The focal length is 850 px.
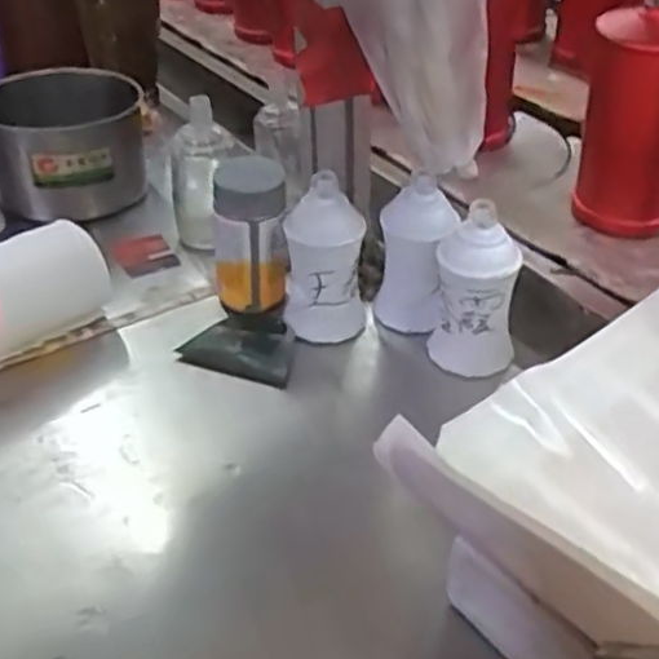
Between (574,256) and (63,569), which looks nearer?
(63,569)

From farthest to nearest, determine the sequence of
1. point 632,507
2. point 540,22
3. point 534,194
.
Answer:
point 540,22 → point 534,194 → point 632,507

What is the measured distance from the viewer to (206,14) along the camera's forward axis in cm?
113.3

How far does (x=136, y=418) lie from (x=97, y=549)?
108mm

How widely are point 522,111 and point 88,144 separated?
435mm

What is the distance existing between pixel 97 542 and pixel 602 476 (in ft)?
0.886

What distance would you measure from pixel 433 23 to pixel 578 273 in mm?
242

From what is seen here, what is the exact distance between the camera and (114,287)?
641 mm

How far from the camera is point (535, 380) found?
1.518 feet

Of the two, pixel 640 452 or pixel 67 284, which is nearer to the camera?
pixel 640 452

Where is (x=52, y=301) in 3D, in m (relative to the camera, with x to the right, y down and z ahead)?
(-0.196, -0.021, 0.619)

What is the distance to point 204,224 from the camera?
714 mm

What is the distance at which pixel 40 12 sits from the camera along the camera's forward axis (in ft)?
2.968

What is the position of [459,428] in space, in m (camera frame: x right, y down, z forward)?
(0.068, 0.051, 0.442)

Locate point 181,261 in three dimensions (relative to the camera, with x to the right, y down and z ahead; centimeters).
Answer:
(-12.2, -5.7, 71.1)

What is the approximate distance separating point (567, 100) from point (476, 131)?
18.91 inches

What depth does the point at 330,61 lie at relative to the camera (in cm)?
58.1

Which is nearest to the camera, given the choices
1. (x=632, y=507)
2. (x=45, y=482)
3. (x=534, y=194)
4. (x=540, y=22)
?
(x=632, y=507)

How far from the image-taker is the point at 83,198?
0.747m

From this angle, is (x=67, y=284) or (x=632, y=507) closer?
(x=632, y=507)

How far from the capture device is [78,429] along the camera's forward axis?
0.551 meters

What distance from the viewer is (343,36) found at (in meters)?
0.574

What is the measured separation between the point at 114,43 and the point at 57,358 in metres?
0.420
